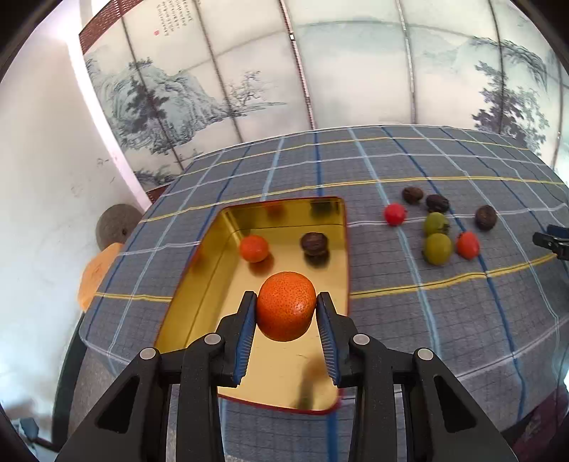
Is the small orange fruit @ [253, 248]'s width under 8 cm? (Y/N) Y
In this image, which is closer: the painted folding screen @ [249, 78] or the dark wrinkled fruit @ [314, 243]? The dark wrinkled fruit
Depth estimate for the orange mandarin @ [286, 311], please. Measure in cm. 10.1 cm
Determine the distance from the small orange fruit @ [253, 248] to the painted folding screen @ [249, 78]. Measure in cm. 102.1 cm
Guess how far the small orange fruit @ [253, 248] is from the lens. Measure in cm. 26.5 cm
